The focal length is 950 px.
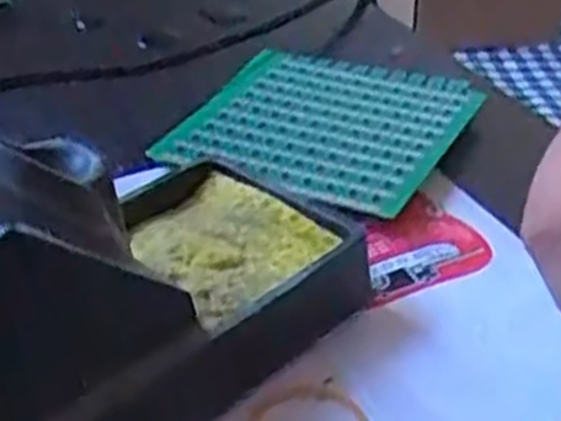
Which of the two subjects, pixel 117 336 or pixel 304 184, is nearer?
pixel 117 336

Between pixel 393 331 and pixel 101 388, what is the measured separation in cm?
9.4

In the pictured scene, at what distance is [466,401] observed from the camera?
9.94 inches

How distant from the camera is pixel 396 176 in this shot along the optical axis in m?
0.328

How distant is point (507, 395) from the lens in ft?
0.828

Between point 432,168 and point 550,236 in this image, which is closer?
point 550,236

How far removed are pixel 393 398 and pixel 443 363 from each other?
0.021 m

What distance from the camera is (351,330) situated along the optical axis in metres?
0.278

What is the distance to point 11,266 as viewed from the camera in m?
0.196

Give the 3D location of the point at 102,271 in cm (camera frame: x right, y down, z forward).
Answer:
(-4.0, 1.4, 21.4)

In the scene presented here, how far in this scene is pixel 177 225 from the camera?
11.53 inches

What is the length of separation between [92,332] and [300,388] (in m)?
0.066

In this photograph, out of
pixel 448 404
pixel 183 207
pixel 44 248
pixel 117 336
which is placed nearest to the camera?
pixel 44 248

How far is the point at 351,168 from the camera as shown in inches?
13.11

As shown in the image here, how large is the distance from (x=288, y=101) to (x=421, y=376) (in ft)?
0.497

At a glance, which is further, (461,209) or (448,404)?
(461,209)

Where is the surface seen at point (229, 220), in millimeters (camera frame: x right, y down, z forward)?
(-16, 3, 295)

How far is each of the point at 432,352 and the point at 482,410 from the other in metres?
0.027

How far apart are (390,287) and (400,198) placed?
3.7cm

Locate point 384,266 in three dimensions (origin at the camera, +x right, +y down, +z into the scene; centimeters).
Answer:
(3.3, 1.8, 30.0)

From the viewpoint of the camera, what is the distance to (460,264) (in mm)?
304

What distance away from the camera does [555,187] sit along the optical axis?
210mm

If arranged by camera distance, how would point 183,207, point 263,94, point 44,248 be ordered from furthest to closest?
point 263,94 > point 183,207 > point 44,248
